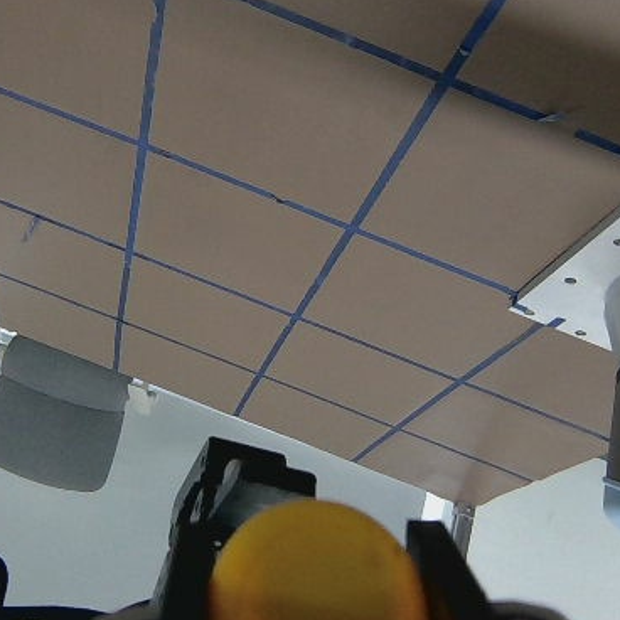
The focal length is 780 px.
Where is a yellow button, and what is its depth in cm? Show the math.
Location: (314, 590)
Edge pixels: (209, 595), (422, 595)
Apparent size = 422 - 209 = 213 px
Real size ~ 3.5 cm
Depth = focal length * real size / apparent size = 780 * 3.5 / 213 = 12.8 cm
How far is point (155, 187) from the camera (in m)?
0.886
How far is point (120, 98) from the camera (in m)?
0.769
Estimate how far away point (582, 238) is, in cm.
73.4
